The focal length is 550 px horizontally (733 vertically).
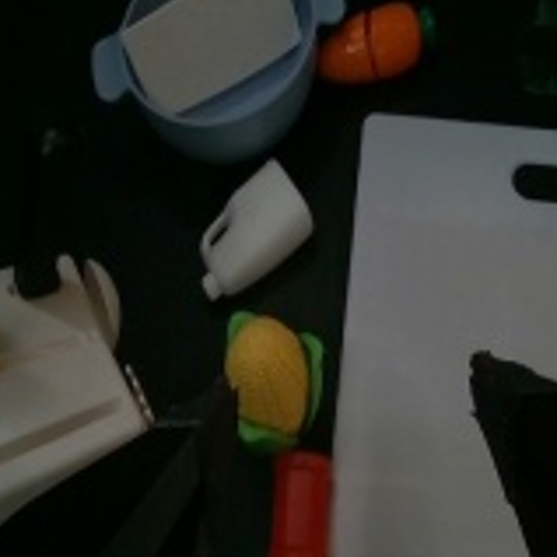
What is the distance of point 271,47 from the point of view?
362 millimetres

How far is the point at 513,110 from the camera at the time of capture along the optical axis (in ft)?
1.179

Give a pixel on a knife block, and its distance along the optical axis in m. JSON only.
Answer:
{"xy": [1, 432], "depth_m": 0.178}

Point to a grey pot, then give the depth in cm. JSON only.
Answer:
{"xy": [232, 134], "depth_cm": 33.2}

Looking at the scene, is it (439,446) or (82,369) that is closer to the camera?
(82,369)

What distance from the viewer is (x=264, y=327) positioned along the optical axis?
0.819ft

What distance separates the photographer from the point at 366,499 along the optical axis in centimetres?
27.3

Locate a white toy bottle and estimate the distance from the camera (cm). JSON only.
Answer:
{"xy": [257, 222], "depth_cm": 32.0}

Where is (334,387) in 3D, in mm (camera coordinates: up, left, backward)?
(-45, -31, -298)

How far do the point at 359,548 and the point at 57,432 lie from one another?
150 millimetres

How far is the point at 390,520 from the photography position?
26.8cm

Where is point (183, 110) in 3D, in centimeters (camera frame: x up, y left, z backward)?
(7.9, 5.9, -35.9)

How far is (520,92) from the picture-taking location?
1.198 feet

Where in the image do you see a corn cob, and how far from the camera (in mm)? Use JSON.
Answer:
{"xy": [271, 373], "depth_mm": 244}

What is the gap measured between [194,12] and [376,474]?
23.2cm

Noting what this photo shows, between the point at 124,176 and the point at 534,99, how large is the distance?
0.280 meters

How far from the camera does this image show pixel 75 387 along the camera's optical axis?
19.5cm

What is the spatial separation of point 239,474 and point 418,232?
0.149 meters

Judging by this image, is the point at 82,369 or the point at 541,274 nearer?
the point at 82,369

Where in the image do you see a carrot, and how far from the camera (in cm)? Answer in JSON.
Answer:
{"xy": [383, 40], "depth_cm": 36.1}

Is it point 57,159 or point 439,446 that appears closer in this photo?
point 57,159

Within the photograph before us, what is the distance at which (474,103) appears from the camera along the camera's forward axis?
0.366m
